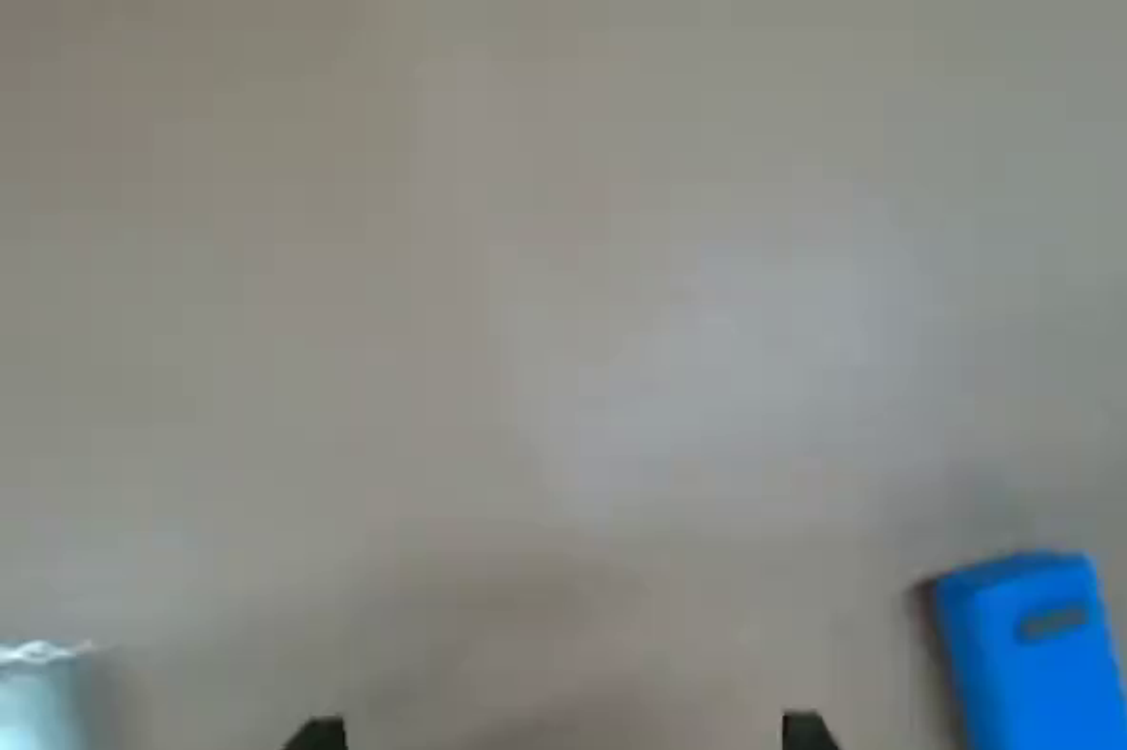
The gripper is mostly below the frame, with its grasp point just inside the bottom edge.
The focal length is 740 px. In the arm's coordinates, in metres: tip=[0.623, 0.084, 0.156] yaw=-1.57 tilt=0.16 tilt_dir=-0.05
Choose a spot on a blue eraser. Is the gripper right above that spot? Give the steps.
Blue eraser: pixel (1021, 617)
Spot straight below the gripper: (589, 609)
Gap right in the image ≈ 0.162 m
Gap up in the image ≈ 0.001 m
Image right, in the arm's axes = (cos(yaw), sin(yaw)) = (cos(-1.57), sin(-1.57)) = (0.001, -1.000)
Image up, in the arm's axes = (-sin(yaw), cos(yaw)) = (1.000, 0.001)
Move = gap right * image right + gap up * image up = 0.162 * (0.001, -1.000) + 0.001 * (1.000, 0.001) = (0.001, -0.162) m
Goal = tip + move = (0.623, 0.084) + (0.001, -0.162) = (0.624, -0.078) m
Distance to move = sqrt(0.001^2 + (-0.162)^2) = 0.162 m
Lined up (within 0.02 m)? 0.162 >= 0.02, so no
